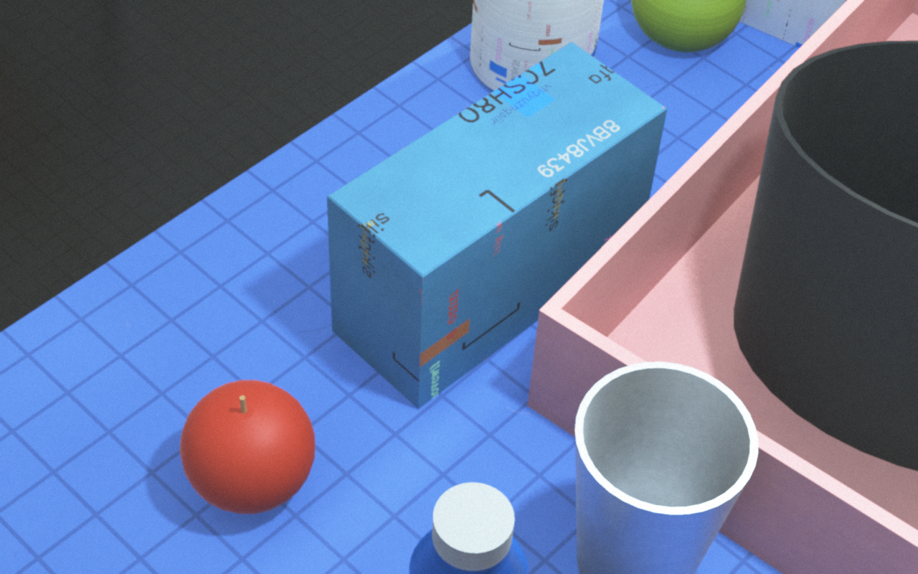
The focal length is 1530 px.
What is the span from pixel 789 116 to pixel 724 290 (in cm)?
11.5

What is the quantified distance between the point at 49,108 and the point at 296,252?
4.679ft

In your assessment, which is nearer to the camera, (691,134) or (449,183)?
(449,183)

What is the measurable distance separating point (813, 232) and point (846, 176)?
153mm

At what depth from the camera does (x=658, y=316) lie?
0.790m

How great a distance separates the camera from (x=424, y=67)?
35.76 inches

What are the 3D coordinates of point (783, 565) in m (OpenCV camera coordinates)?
(0.148, 0.126, 0.695)

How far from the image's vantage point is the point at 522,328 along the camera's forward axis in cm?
78.1

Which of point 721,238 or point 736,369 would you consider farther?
point 721,238

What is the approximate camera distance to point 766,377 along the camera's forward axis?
69.8 centimetres

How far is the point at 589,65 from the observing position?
764 mm

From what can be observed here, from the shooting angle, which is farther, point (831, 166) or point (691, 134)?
point (691, 134)

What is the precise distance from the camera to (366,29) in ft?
7.433

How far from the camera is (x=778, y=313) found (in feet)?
2.228

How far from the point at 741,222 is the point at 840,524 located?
0.230m

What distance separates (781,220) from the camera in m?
0.666

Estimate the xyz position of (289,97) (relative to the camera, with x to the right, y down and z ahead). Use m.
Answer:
(-0.240, -0.269, 2.167)
